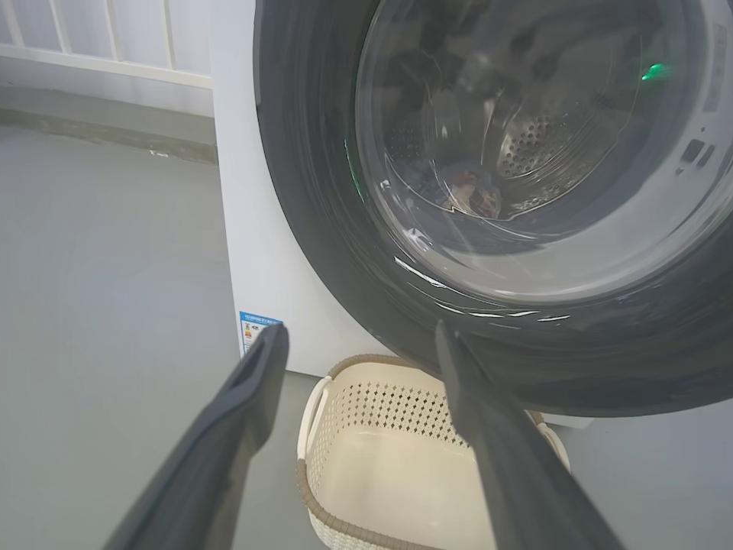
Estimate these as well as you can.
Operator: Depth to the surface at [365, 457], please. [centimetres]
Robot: 54.4 cm
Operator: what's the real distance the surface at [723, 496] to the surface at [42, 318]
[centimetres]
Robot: 115.9 cm
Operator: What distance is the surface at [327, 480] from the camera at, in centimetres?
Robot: 50.4 cm
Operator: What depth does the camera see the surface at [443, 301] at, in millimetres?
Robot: 428 mm
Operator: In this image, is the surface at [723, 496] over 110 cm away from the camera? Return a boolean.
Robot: False
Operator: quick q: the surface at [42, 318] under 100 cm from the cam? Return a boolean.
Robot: True
